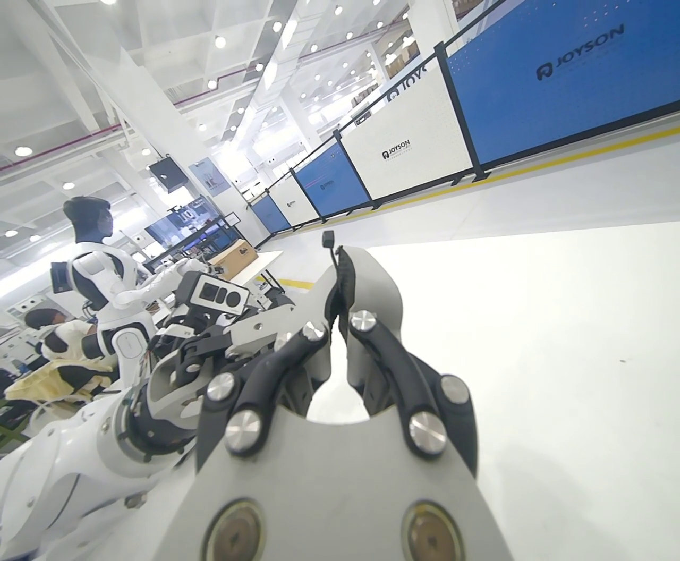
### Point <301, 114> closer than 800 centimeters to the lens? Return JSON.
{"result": true}

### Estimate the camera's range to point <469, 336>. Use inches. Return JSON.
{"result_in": 12.8}

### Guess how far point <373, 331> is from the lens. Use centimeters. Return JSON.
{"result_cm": 9.2}

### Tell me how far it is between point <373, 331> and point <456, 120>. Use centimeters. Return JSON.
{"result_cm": 253.7}

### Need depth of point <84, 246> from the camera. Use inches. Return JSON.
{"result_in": 50.0}

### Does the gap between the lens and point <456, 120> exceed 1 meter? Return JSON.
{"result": true}

